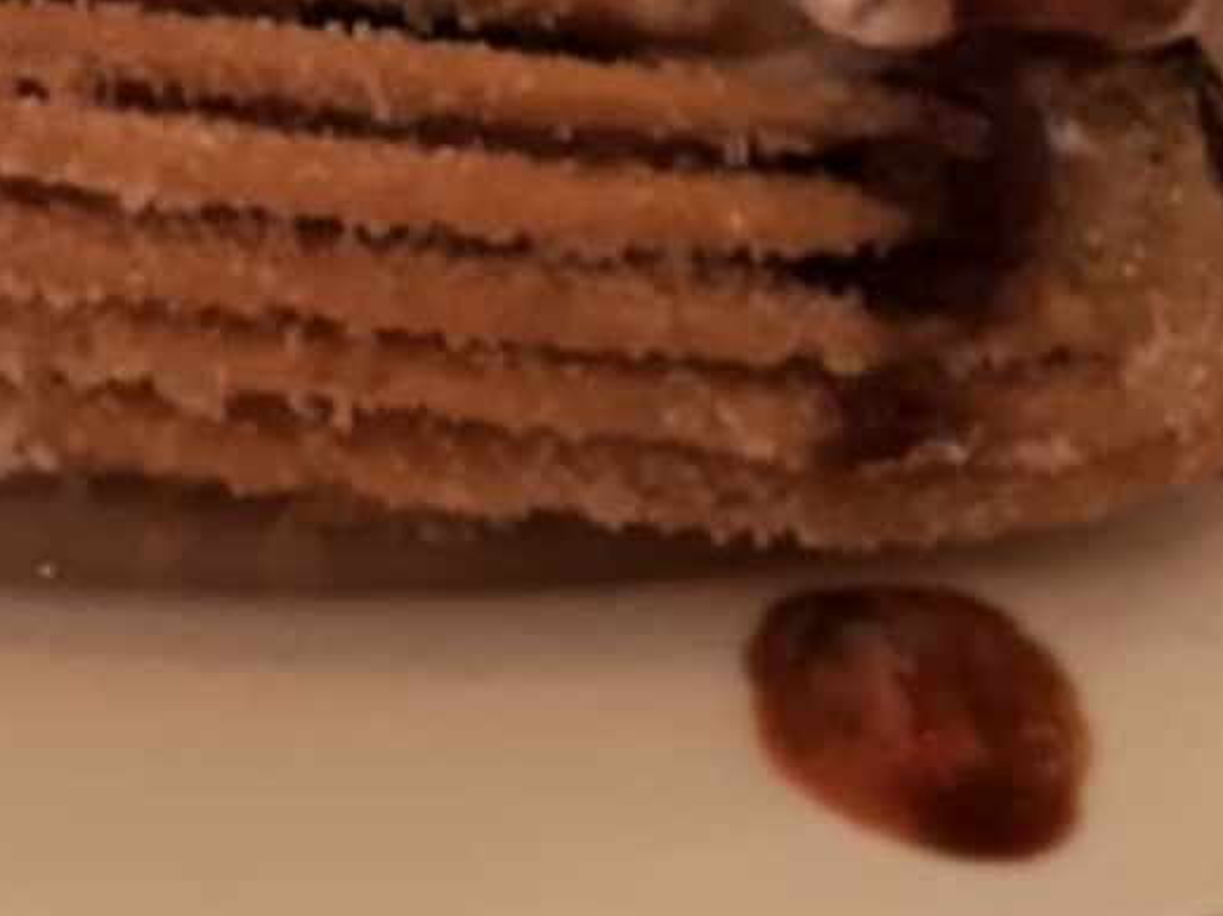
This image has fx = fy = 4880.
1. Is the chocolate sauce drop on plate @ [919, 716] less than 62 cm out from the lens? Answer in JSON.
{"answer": true}
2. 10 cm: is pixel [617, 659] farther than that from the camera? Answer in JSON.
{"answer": true}
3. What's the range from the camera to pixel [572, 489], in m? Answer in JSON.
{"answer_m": 0.280}
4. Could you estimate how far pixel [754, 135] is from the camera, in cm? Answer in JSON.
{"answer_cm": 27.9}
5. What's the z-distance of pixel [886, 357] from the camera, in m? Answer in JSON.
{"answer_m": 0.279}
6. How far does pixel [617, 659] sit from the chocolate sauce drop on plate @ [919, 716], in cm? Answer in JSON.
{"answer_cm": 1.7}
